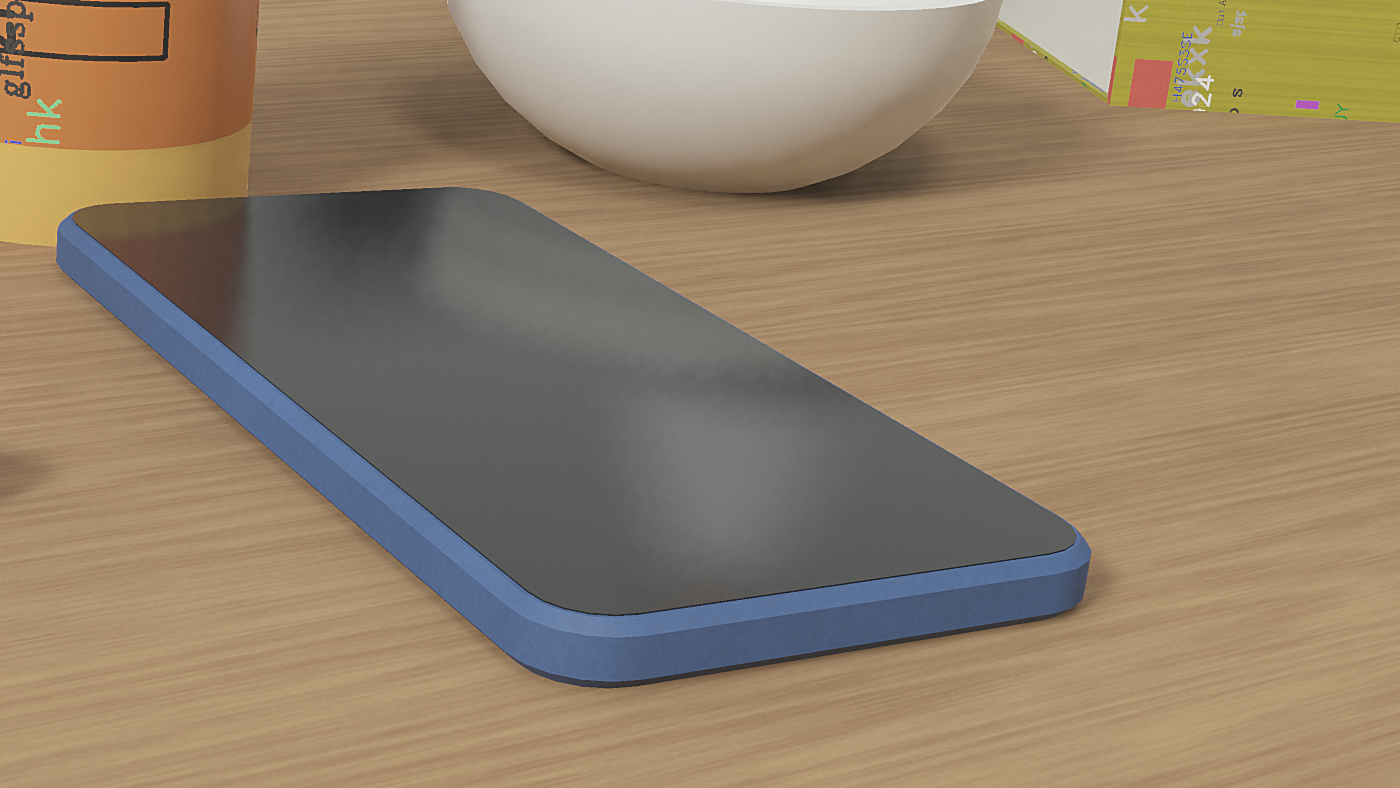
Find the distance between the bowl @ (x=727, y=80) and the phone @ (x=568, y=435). Roughly 13.0 cm.
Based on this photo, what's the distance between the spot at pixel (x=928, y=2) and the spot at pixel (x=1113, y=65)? Roughly 8.2 cm.
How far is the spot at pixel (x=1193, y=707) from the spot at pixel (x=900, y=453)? Roughly 5.7 cm.
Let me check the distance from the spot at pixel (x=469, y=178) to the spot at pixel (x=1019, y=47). Roughly 20.3 cm.
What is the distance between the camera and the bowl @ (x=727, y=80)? Roughly 45.1 cm.
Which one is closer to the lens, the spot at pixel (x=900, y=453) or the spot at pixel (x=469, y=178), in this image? The spot at pixel (x=900, y=453).
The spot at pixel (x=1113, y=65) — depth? Roughly 58.7 cm.
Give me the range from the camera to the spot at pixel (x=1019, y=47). Roughly 63.7 cm.
